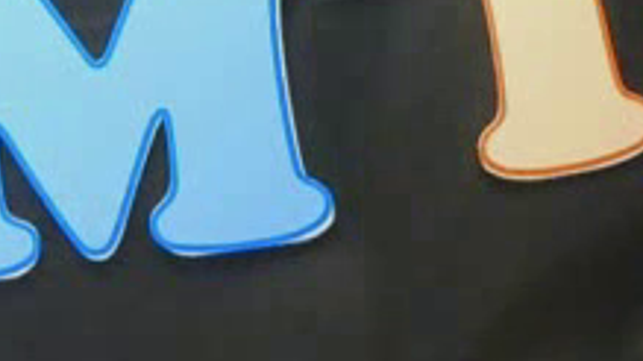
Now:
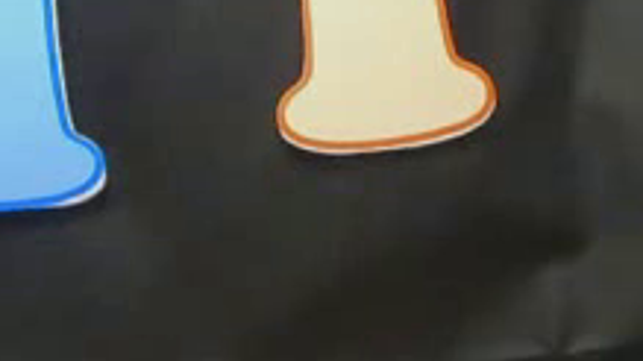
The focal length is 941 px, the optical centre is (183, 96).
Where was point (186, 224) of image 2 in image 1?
[399, 251]
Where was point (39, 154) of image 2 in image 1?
[275, 197]
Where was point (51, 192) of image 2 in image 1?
[286, 230]
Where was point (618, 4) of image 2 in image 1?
out of view
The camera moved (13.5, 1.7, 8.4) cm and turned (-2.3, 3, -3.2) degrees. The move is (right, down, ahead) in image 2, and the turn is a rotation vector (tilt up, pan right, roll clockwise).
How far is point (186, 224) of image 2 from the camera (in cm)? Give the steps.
Match in image 1: (399, 251)
Lens distortion: too large to triangulate
Depth by eye ≈ 66.4 cm
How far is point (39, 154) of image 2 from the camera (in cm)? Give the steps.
Match in image 1: (275, 197)
Lens distortion: too large to triangulate
Depth by eye ≈ 65.5 cm
